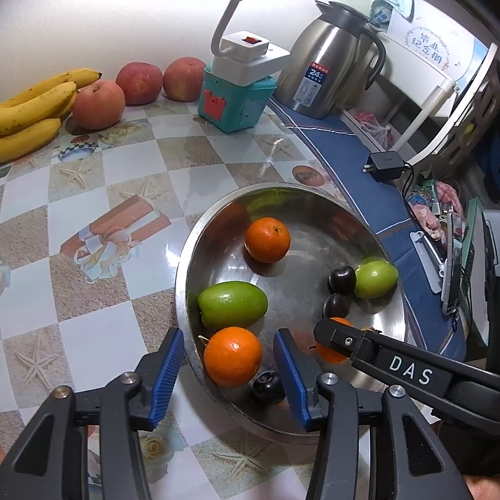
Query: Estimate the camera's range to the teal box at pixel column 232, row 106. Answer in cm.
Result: The teal box at pixel column 232, row 106 lies at roughly 24.3 cm from the camera.
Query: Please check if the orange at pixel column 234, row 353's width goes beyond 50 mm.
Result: No.
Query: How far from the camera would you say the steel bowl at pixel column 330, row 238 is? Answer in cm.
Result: The steel bowl at pixel column 330, row 238 is at a depth of 24.5 cm.
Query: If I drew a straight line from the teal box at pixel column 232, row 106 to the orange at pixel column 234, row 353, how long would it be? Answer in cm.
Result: Measured point to point, the teal box at pixel column 232, row 106 and the orange at pixel column 234, row 353 are 27.6 cm apart.
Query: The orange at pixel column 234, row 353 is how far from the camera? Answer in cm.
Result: The range from the camera to the orange at pixel column 234, row 353 is 12.7 cm.
